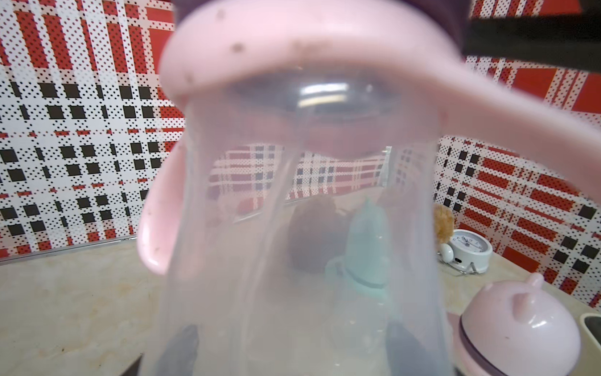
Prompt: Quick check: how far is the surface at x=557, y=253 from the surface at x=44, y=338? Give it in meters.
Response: 0.931

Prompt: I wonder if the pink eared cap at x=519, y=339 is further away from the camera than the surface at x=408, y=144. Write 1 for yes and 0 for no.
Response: 1

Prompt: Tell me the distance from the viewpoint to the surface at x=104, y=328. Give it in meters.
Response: 0.321

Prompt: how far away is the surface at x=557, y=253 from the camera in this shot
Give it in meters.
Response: 0.554

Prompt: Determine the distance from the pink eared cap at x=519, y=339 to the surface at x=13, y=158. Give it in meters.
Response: 0.715

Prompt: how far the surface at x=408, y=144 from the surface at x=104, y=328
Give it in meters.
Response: 0.433

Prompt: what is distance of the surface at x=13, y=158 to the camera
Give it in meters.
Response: 0.403

